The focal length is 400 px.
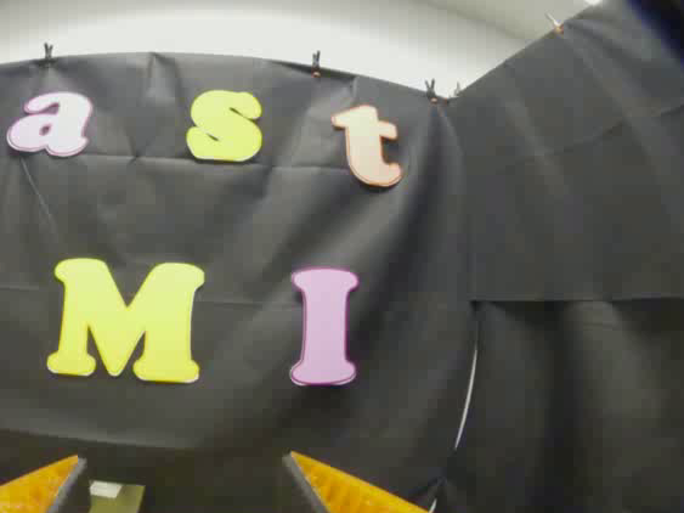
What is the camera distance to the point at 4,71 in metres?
0.682

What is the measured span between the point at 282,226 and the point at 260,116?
0.346m

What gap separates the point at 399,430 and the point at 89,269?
0.867m

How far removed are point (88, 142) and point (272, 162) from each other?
1.498 ft

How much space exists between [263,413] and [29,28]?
153.1 cm

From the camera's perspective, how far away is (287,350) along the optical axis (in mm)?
835

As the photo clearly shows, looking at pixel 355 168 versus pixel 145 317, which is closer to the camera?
pixel 145 317

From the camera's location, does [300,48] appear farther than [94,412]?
Yes

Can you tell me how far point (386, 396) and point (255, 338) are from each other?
0.367 metres

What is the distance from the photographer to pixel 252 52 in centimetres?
104.3

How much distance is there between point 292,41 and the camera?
43.55 inches

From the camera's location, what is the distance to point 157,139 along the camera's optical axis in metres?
0.837

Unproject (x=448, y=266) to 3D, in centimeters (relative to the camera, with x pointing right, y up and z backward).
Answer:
(29.2, -2.2, -102.5)

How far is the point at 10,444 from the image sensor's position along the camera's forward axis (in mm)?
534

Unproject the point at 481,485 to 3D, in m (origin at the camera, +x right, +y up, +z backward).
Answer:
(0.436, -0.603, -0.803)

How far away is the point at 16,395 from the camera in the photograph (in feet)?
1.889

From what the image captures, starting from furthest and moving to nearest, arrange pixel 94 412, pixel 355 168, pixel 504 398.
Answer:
1. pixel 355 168
2. pixel 504 398
3. pixel 94 412

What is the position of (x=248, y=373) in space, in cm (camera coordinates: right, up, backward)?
(-19.3, -28.7, -79.4)

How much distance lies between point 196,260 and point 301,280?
0.241 m

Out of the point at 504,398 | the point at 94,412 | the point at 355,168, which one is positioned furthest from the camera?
the point at 355,168

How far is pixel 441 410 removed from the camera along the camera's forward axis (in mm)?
945

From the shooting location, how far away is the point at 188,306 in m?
0.784
